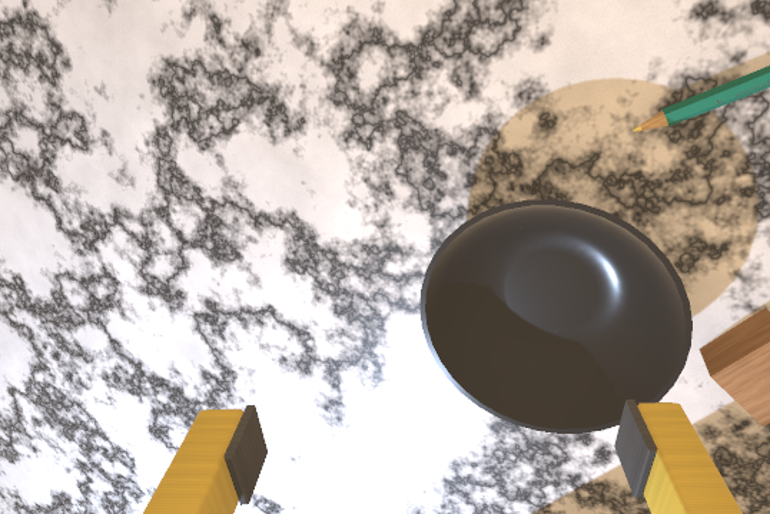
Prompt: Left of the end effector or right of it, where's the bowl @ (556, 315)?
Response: Right

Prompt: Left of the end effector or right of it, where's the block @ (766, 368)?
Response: Right

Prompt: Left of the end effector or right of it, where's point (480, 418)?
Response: Right

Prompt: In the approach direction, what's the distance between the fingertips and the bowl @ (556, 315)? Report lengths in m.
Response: 0.121 meters

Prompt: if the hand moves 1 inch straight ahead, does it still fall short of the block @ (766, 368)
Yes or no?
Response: Yes

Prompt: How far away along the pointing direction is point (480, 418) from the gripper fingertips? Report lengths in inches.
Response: 4.9 inches

